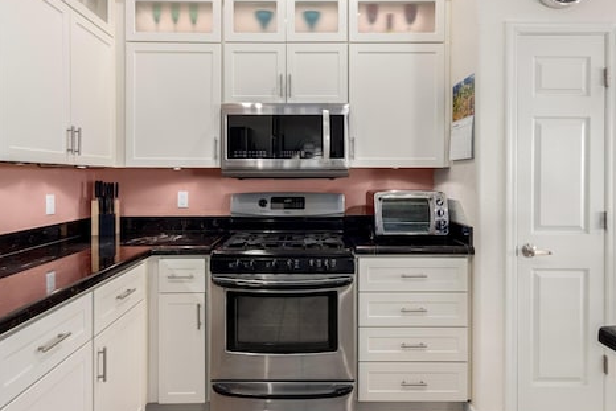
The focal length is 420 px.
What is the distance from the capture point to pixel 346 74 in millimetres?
2663

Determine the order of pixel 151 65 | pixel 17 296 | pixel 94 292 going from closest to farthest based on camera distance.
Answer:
pixel 17 296, pixel 94 292, pixel 151 65

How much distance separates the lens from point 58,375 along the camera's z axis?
4.94ft

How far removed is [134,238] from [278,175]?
40.0 inches

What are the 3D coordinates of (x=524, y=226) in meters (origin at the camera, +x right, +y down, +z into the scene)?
(1.16, 0.11, 2.31)

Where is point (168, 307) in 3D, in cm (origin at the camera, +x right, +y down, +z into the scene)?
(-78, 56, 240)

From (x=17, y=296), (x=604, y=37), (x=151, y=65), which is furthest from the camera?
(x=151, y=65)

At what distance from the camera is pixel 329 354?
2.36 m

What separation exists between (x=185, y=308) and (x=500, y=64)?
2.18 metres

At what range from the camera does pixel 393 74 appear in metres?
2.66

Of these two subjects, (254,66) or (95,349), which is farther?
(254,66)

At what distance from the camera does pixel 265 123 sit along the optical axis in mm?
2590

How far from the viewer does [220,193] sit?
9.99ft

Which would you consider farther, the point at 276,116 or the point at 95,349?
the point at 276,116

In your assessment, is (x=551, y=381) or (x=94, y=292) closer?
(x=94, y=292)

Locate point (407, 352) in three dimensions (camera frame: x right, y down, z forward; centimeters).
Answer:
(56, 81, 244)

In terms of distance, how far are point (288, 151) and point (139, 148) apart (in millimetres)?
957

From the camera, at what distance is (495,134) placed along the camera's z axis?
2.28 metres

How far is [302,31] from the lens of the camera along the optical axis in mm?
2658

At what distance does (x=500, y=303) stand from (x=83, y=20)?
106 inches

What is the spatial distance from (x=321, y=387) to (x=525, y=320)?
115 centimetres

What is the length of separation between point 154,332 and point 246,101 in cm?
147

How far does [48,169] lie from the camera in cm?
239
